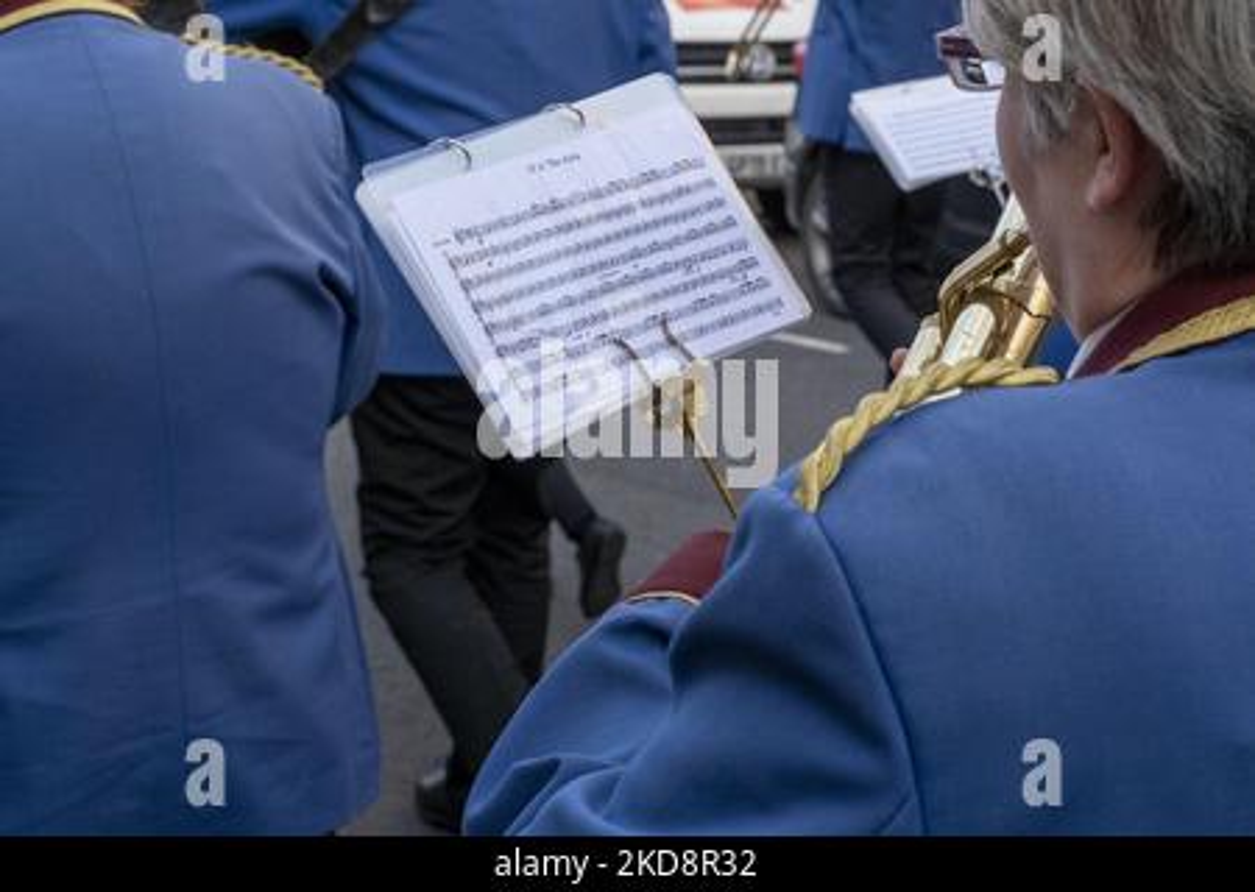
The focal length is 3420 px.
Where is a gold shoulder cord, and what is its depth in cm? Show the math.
Location: (263, 57)
Opposite edges: (185, 37), (322, 79)
Apparent span = sqrt((322 - 185)^2 + (79 - 37)^2) = 143 px
Physical span: about 10.1 cm
Distance = focal length * physical span / apparent span = 3420 * 10.1 / 143 = 241.6 cm
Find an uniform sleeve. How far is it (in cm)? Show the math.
Location: (715, 714)
Opposite edges: (475, 793), (877, 653)
Apparent span = sqrt((877 - 475)^2 + (793 - 653)^2) = 426 px
Physical span: about 19.6 cm
Distance = focal length * physical span / apparent span = 3420 * 19.6 / 426 = 157.4 cm
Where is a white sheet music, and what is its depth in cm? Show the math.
Location: (589, 266)
Opposite edges: (422, 294), (768, 243)
Apparent span = sqrt((768 - 422)^2 + (294 - 243)^2) = 350 px
Physical span: about 20.0 cm
Distance = focal length * physical span / apparent span = 3420 * 20.0 / 350 = 195.4 cm
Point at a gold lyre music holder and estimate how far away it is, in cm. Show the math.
Location: (681, 405)
Opposite edges: (662, 321), (734, 519)
Apparent span = sqrt((734 - 662)^2 + (519 - 321)^2) = 211 px
Physical span: about 11.9 cm
Distance = focal length * physical span / apparent span = 3420 * 11.9 / 211 = 192.9 cm
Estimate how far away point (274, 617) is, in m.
2.309
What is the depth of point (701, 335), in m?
1.957
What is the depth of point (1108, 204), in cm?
162.6
